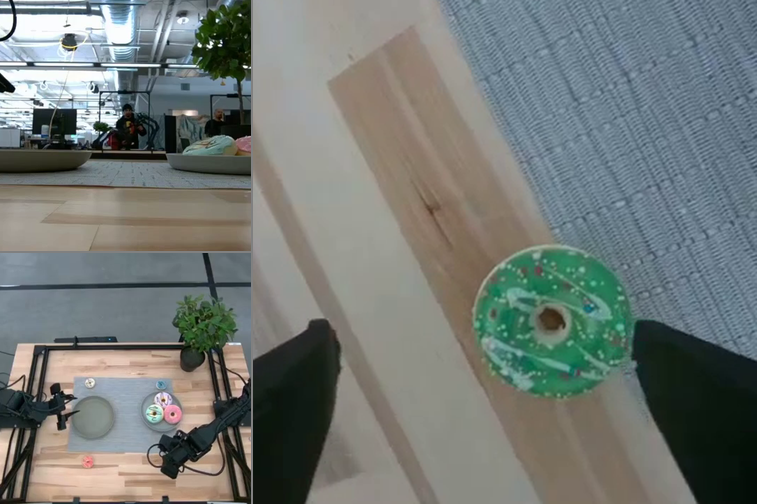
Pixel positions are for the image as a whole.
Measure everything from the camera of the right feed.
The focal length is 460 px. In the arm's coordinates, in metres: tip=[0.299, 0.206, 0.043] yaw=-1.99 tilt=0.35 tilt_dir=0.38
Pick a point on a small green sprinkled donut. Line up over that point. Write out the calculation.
Small green sprinkled donut: at (549, 323)
Going straight down, the gripper lands at: (507, 306)
Gap right in the picture: about 0.012 m
Gap up in the picture: about -0.005 m
Picture right, in the arm's axes = (cos(yaw), sin(yaw)) = (cos(-1.99), sin(-1.99)) = (-0.407, -0.913)
Picture up, in the arm's axes = (-sin(yaw), cos(yaw)) = (0.913, -0.407)
Move = gap right * picture right + gap up * picture up = 0.012 * (-0.407, -0.913) + (-0.005) * (0.913, -0.407) = (-0.009, -0.009) m
New position = tip + move = (0.299, 0.206) + (-0.009, -0.009) = (0.290, 0.197) m
Distance to move = sqrt((-0.009)^2 + (-0.009)^2) = 0.013 m
Already lined up (within 0.02 m)? 0.013 < 0.02, so yes
